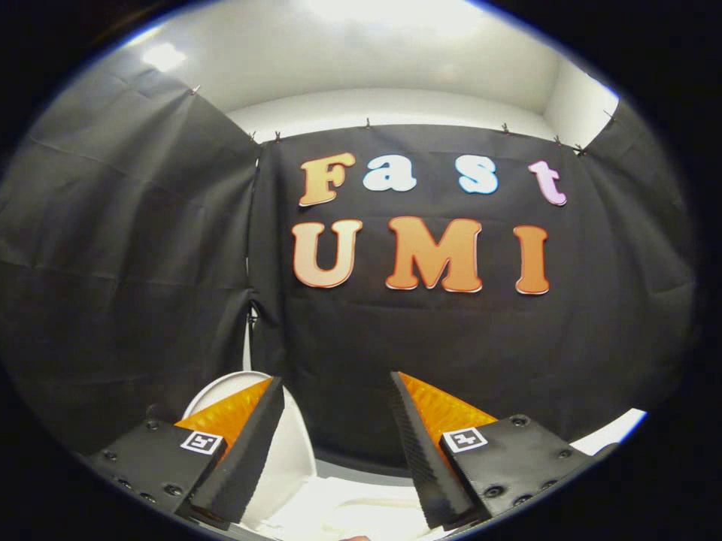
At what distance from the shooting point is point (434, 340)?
863mm

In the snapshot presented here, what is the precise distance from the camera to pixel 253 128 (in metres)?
1.284

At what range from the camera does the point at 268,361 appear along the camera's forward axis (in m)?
1.095

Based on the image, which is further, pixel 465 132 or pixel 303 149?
pixel 303 149

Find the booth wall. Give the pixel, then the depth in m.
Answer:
[453, 338], 0.846 m

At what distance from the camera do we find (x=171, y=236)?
0.729 metres

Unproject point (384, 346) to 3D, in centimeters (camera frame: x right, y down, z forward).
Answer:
(9.5, 33.2, 90.7)

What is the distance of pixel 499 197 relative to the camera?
35.61 inches

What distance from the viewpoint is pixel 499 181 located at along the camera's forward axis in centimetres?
91.8

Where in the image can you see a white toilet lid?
[295, 451]

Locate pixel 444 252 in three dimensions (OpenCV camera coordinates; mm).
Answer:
(323, -83, 917)

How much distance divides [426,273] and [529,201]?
62.2 cm

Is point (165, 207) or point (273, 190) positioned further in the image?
point (273, 190)

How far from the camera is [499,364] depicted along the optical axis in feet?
2.560

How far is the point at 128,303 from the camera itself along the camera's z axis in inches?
20.58

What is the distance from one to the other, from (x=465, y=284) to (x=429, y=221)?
0.319 m

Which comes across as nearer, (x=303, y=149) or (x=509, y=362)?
(x=509, y=362)

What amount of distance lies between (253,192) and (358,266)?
77.4 centimetres

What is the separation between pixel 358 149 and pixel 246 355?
133.0 cm
